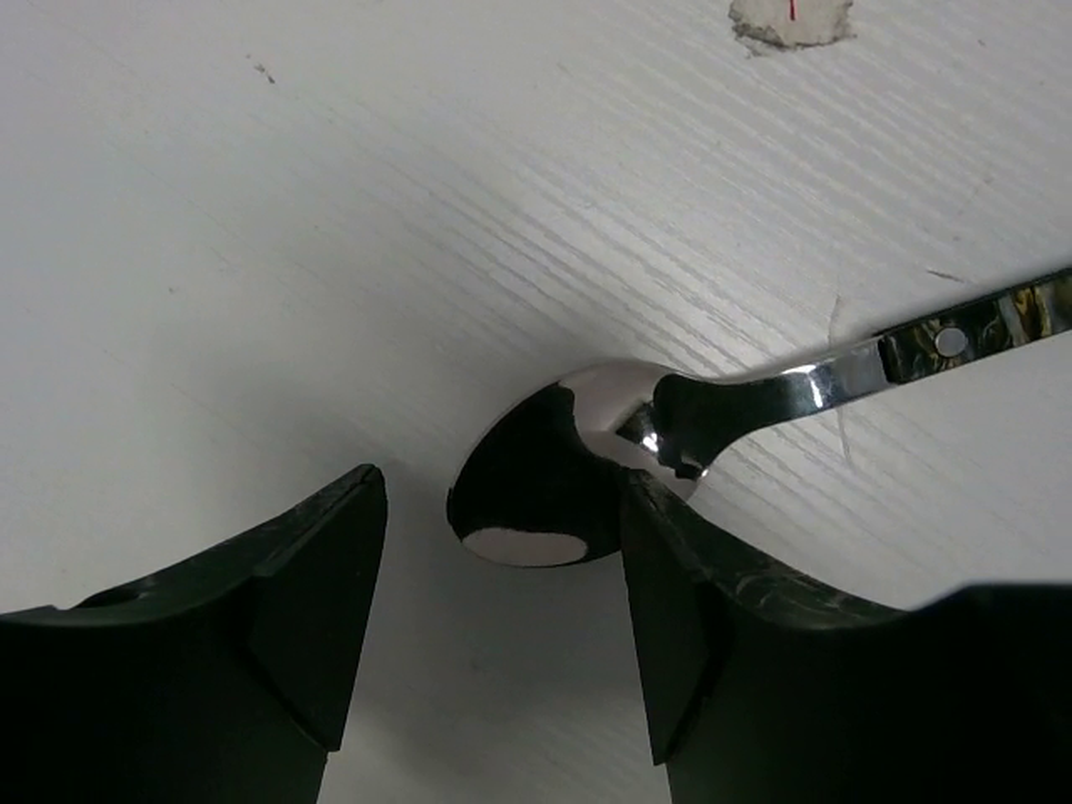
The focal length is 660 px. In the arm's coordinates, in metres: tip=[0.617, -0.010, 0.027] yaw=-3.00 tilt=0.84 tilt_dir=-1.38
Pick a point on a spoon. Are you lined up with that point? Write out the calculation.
Spoon: pixel (560, 459)
Spot straight below the gripper: (501, 479)
Gap right in the image ≈ 0.014 m
Gap up in the image ≈ 0.005 m
Image right, in the arm's axes = (cos(yaw), sin(yaw)) = (cos(-3.00), sin(-3.00)) = (-0.990, -0.141)
Image up, in the arm's axes = (-sin(yaw), cos(yaw)) = (0.141, -0.990)
Move = gap right × image right + gap up × image up = 0.014 × (-0.990, -0.141) + 0.005 × (0.141, -0.990) = (-0.013, -0.007) m
Goal = tip + move = (0.617, -0.010) + (-0.013, -0.007) = (0.604, -0.017) m
Distance to move = √((-0.013)² + (-0.007)²) = 0.015 m
Lined up (within 0.02 m)? 0.015 < 0.02, so yes
